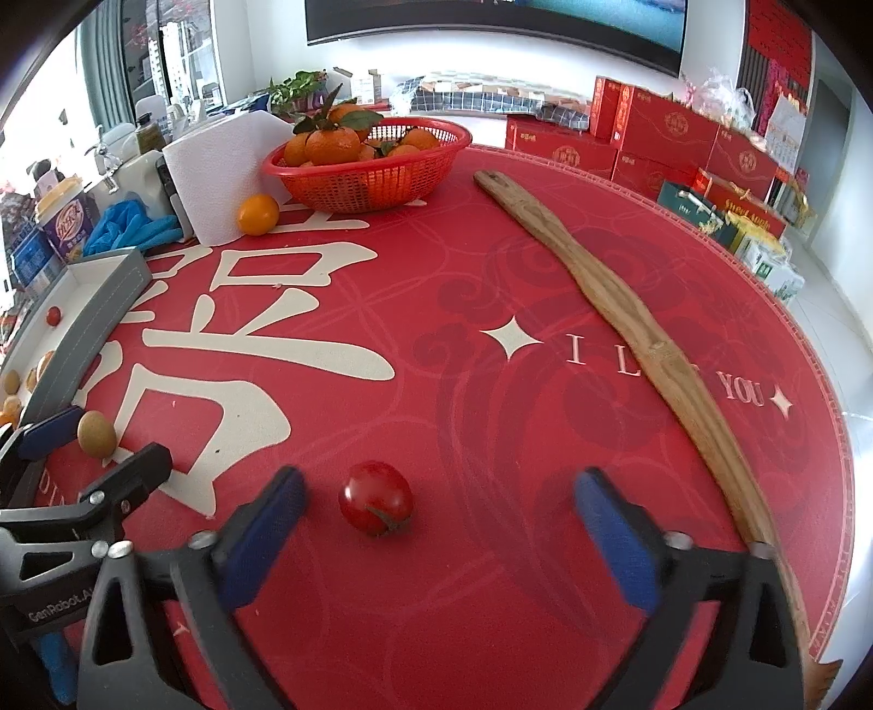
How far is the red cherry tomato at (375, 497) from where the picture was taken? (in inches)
about 3.8 inches

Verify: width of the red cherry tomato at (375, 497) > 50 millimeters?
no

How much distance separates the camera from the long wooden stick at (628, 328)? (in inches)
about 6.0 inches

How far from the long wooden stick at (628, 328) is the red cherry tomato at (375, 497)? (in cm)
about 14.2 centimeters

